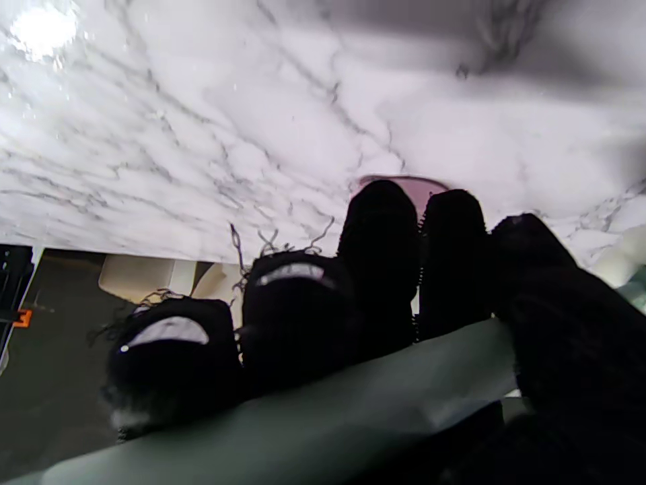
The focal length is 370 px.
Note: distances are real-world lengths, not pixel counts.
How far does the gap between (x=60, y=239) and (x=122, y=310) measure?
0.139 m

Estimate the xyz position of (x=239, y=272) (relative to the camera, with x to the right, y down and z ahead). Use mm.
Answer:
(-135, 50, 618)

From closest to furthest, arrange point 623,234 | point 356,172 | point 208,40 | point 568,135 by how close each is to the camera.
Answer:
point 208,40 < point 568,135 < point 356,172 < point 623,234

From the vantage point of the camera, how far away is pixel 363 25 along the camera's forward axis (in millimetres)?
120

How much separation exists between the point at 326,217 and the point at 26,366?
0.544 m

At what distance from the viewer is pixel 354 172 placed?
0.222 metres

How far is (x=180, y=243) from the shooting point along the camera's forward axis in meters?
0.464

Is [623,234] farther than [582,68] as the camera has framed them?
Yes

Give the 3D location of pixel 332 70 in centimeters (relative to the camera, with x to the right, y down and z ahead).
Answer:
(0.4, -6.6, 14.2)

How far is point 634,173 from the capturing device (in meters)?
0.179

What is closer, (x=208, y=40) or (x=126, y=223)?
(x=208, y=40)

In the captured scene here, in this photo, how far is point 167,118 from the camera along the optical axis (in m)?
0.192

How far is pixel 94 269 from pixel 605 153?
2.207 ft

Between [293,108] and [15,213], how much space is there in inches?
15.74

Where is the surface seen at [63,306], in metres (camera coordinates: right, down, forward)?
(-0.394, 0.098, 0.596)

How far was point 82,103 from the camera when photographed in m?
0.190

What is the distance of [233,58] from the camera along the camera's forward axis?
0.471 feet

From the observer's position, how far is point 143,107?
18.6 cm

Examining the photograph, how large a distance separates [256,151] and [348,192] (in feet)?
0.232

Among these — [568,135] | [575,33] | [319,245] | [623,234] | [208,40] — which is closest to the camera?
[575,33]

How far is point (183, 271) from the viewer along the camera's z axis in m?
0.605

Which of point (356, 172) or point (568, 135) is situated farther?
point (356, 172)

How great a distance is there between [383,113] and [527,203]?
0.133 meters
